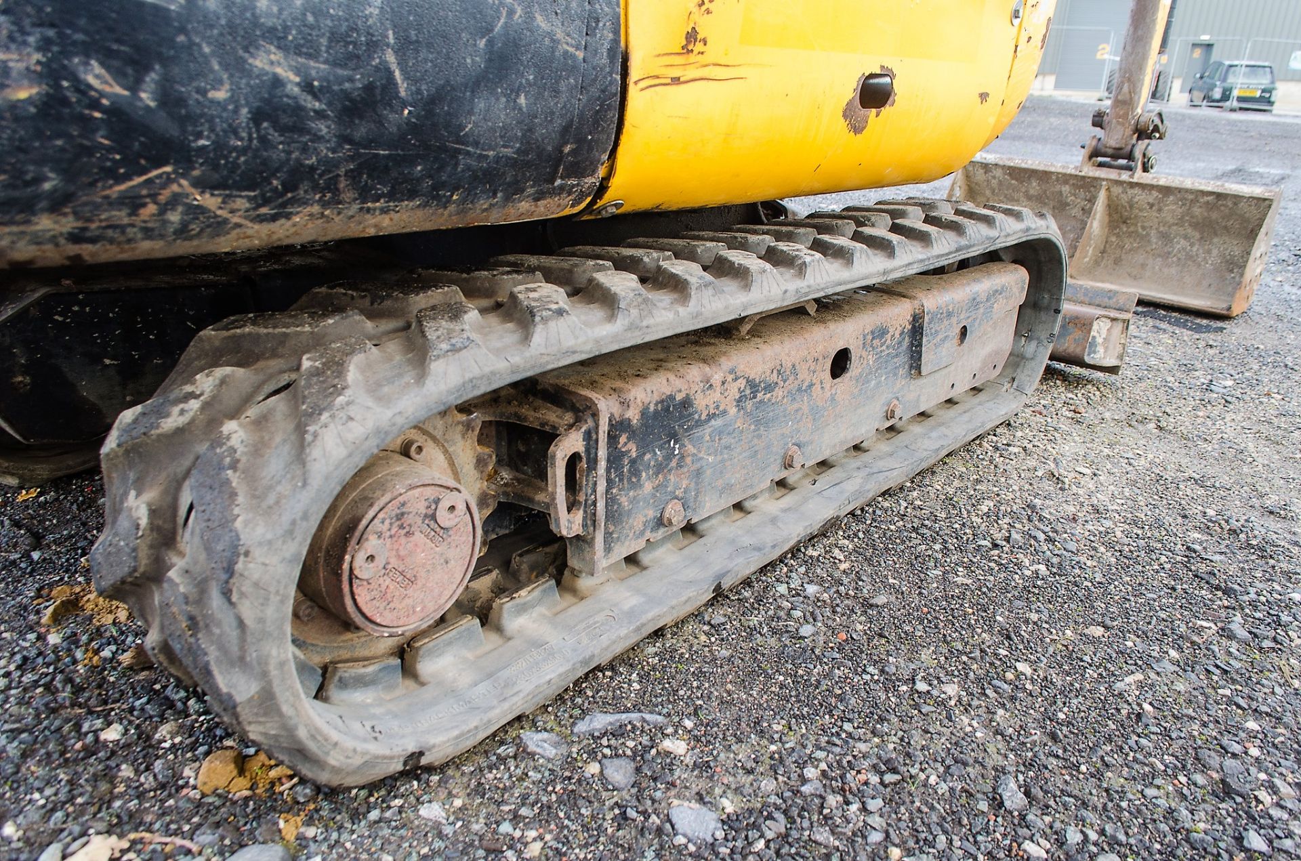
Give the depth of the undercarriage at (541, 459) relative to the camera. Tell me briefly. That's 1.7 m.
